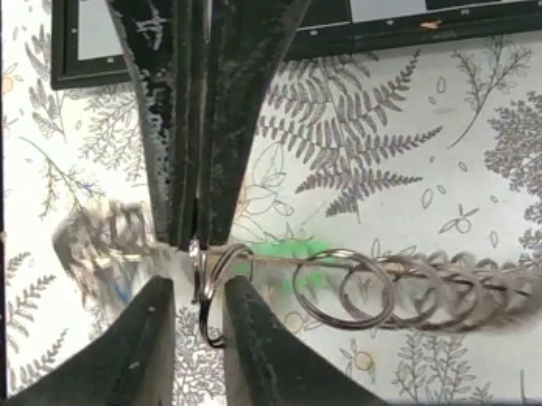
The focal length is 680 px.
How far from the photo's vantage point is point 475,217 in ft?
1.087

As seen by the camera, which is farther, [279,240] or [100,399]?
[279,240]

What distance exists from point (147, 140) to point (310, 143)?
0.236 metres

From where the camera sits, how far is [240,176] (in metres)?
0.123

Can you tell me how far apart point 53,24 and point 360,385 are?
0.323 meters

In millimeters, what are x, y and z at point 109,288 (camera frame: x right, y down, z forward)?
(-83, 44, 337)

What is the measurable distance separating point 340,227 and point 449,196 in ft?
0.177

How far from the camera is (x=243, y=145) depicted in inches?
4.61

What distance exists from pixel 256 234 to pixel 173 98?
0.232 meters

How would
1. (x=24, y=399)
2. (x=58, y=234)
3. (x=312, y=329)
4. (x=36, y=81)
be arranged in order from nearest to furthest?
(x=24, y=399), (x=312, y=329), (x=58, y=234), (x=36, y=81)

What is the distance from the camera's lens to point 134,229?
0.344m

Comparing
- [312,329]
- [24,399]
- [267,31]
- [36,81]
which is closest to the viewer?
[24,399]

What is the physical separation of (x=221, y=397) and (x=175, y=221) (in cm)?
21.1

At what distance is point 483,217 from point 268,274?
0.346 ft

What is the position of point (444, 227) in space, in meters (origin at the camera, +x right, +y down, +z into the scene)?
(0.082, 0.012, 0.331)

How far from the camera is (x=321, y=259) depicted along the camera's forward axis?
33.0 cm

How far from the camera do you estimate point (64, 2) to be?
36.1cm

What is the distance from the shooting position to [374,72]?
355 mm

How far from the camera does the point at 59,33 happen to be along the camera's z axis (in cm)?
35.5

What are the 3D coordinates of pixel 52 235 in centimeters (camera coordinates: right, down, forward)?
(-11.7, 1.7, 34.8)

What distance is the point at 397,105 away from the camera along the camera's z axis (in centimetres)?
35.0

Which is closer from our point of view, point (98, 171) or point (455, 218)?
point (455, 218)

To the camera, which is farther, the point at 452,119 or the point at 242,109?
the point at 452,119
